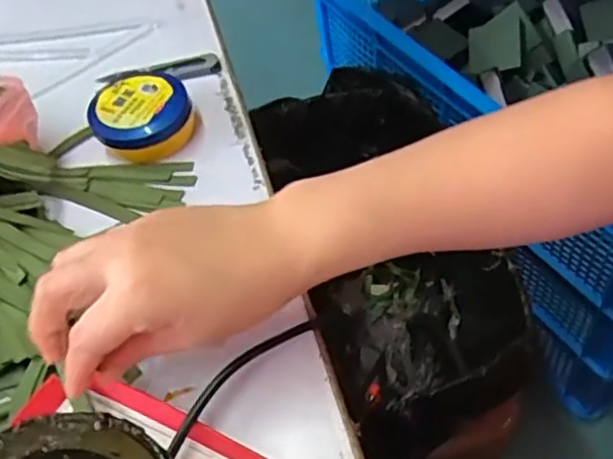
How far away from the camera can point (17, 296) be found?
0.424m

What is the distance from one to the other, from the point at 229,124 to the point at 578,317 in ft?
2.209

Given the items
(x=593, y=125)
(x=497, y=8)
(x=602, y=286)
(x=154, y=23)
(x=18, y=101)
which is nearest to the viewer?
(x=593, y=125)

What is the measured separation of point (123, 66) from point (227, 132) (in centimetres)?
13.3

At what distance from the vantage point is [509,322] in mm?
1026

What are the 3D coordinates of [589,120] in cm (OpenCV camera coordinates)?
(14.3, -5.5, 30.9)

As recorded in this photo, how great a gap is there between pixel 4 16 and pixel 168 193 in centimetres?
30.7

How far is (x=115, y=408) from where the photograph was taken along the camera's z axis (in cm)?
38.0

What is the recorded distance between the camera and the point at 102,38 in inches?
23.75

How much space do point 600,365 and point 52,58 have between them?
81.7 centimetres

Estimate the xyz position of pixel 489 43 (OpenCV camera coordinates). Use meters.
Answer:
(0.324, -0.330, 1.106)

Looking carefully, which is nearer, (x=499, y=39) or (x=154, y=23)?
(x=154, y=23)

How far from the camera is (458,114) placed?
2.780 feet

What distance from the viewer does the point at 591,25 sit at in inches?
44.35

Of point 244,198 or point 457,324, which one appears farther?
point 457,324

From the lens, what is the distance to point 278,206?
32.9cm

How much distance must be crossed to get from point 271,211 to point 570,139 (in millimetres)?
156

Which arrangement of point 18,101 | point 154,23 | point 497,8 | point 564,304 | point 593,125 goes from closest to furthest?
1. point 593,125
2. point 18,101
3. point 154,23
4. point 564,304
5. point 497,8

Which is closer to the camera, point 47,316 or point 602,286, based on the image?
point 47,316

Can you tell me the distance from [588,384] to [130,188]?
0.881m

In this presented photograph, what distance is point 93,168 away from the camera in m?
0.501

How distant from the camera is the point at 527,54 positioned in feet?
3.685

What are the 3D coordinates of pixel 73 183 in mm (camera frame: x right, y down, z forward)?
(-168, -34, 494)
